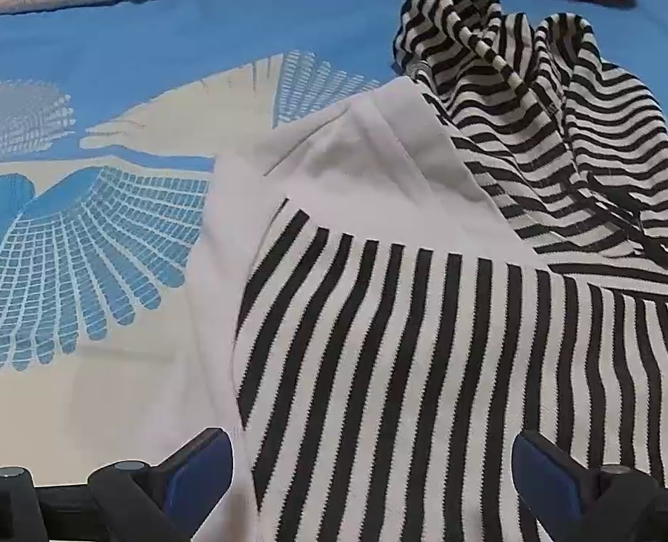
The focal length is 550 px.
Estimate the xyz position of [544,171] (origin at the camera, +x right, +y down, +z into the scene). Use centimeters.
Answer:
(13.8, -6.7, 34.1)

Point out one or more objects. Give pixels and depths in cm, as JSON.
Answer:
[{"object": "black-and-white striped garment", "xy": [426, 344], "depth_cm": 25.9}, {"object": "bed sheet", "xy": [18, 254], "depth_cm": 29.7}]

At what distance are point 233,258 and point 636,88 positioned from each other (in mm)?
354

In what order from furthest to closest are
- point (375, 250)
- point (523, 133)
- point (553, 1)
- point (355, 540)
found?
1. point (553, 1)
2. point (523, 133)
3. point (375, 250)
4. point (355, 540)

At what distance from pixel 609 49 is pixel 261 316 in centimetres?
50.2

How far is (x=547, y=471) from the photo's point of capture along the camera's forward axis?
11.1cm

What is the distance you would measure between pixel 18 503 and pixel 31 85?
488mm

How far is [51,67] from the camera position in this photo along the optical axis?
1.532ft

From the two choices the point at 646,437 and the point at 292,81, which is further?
the point at 292,81

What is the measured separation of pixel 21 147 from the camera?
1.230 feet

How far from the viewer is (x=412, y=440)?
0.743 ft

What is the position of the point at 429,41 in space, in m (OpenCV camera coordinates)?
(0.071, -0.180, 0.399)

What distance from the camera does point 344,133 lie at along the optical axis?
33.1 centimetres

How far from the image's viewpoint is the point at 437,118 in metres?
0.316

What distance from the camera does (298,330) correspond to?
26.1cm

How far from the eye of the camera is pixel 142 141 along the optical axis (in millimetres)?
365

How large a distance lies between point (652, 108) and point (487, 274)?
234 mm

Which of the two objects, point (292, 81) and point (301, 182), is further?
point (292, 81)
